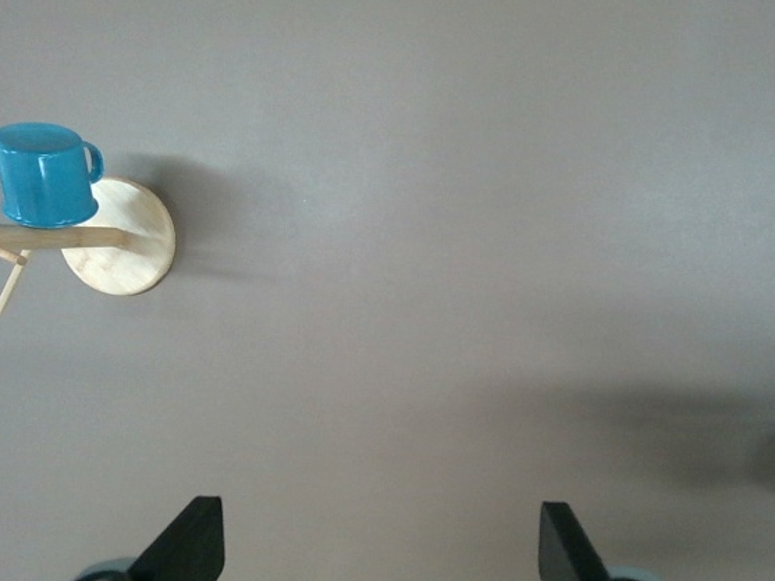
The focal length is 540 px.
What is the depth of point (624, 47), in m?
0.556
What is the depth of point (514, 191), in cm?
58.6
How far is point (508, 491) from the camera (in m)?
0.645
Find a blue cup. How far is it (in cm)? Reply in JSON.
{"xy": [45, 175], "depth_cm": 45.3}
